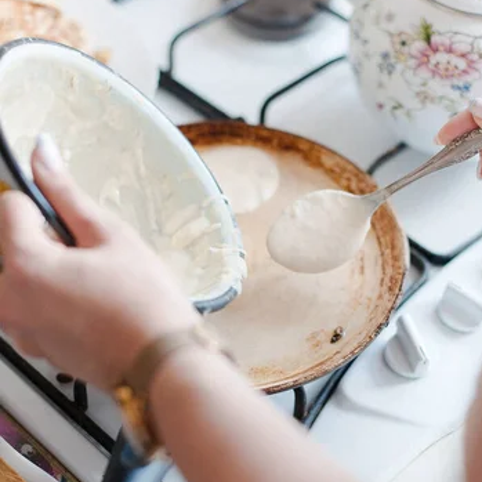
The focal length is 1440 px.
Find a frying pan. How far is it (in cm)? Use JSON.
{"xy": [287, 300], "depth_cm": 101.5}
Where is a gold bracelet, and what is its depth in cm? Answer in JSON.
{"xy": [142, 383], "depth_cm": 74.0}
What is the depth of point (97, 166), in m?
0.954
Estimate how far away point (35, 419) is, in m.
0.948
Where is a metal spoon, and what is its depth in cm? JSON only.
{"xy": [350, 214], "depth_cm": 100.3}
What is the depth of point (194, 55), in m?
1.223
